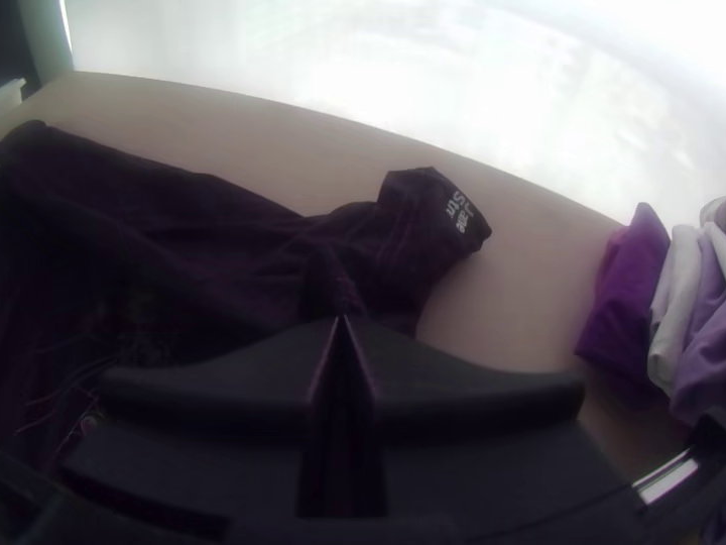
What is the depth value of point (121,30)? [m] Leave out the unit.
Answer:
0.530
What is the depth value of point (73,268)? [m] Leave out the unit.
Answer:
0.188
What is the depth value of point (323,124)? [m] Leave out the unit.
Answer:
0.328
